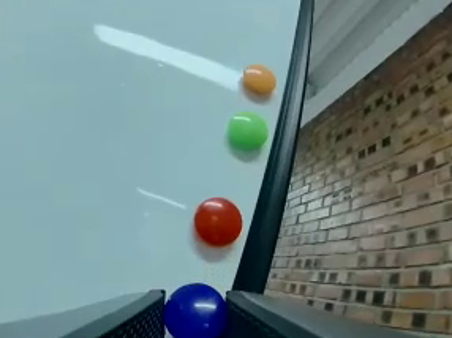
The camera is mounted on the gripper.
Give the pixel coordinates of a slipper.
This image doesn't seem to have a slipper in it.
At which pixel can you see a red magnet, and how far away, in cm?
column 220, row 223, 13.7 centimeters
